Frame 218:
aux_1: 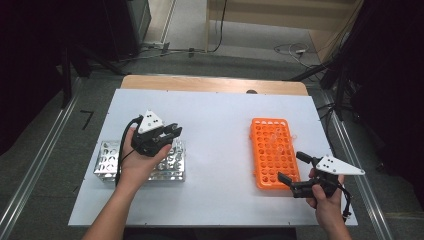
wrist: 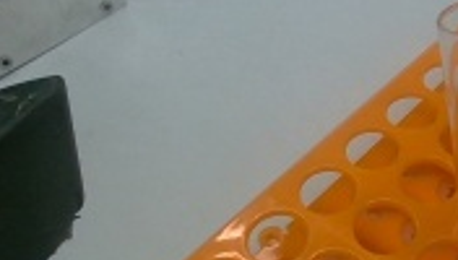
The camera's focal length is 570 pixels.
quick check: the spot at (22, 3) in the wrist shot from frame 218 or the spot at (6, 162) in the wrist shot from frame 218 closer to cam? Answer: Between the spot at (22, 3) in the wrist shot from frame 218 and the spot at (6, 162) in the wrist shot from frame 218, the one closer to the camera is the spot at (6, 162) in the wrist shot from frame 218.
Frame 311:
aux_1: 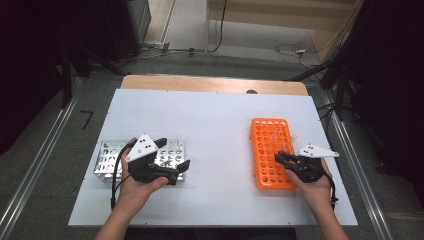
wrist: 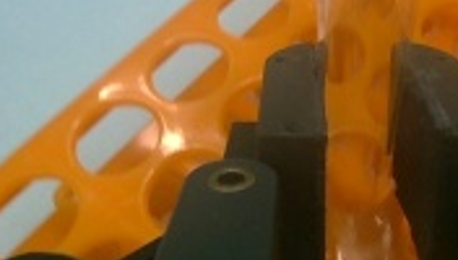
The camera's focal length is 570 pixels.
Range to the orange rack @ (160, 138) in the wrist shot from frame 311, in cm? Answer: The depth of the orange rack @ (160, 138) in the wrist shot from frame 311 is 12.3 centimetres.
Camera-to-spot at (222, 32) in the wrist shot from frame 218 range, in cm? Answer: The spot at (222, 32) in the wrist shot from frame 218 appears at a camera distance of 34.0 centimetres.
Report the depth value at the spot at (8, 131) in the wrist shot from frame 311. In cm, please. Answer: The distance from the camera to the spot at (8, 131) in the wrist shot from frame 311 is 19.6 centimetres.
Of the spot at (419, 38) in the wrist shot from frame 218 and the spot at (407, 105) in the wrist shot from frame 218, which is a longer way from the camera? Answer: Of the spot at (419, 38) in the wrist shot from frame 218 and the spot at (407, 105) in the wrist shot from frame 218, the camera is farther from the spot at (419, 38) in the wrist shot from frame 218.
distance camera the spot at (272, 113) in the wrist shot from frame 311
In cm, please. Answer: The picture puts the spot at (272, 113) in the wrist shot from frame 311 at a depth of 8.2 centimetres.
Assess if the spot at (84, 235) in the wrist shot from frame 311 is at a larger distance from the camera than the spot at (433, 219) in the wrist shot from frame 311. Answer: Yep
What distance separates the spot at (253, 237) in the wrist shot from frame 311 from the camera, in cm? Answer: The depth at the spot at (253, 237) in the wrist shot from frame 311 is 6.4 centimetres.
